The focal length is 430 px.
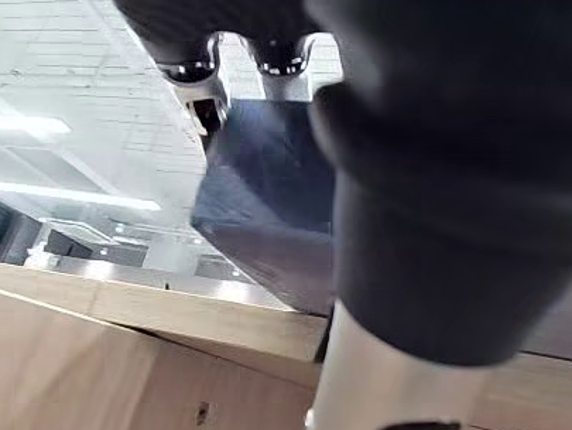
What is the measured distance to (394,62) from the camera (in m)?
0.047

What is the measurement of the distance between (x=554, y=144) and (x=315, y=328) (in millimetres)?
112

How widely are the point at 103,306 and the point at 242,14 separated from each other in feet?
0.448

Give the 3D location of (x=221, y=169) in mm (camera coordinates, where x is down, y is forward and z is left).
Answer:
(-10, 100, 14)

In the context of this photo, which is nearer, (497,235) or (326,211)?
(497,235)

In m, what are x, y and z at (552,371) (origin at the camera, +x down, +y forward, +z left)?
(0.048, 0.120, -0.083)

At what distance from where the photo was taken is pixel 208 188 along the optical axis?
0.323 feet

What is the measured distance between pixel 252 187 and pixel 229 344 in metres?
0.077

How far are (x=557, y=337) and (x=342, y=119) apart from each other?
0.335 feet

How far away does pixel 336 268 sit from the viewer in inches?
2.50

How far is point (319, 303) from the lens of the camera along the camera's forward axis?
0.435 feet

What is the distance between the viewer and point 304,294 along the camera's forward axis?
0.129 m

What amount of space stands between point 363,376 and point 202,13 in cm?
6.7

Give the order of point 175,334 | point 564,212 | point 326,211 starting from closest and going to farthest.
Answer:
point 564,212
point 326,211
point 175,334

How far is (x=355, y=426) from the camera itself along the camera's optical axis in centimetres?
6.3

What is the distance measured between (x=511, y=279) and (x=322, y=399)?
40mm

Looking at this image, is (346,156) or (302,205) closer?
(346,156)

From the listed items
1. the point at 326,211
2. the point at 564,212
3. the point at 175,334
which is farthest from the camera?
the point at 175,334

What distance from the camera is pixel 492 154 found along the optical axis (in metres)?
0.043

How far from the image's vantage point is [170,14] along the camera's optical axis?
8.3 cm

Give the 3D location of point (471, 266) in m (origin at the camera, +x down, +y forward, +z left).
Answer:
(0.006, 0.046, -0.021)

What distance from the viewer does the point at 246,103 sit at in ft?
0.346

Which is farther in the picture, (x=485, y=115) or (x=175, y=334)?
(x=175, y=334)
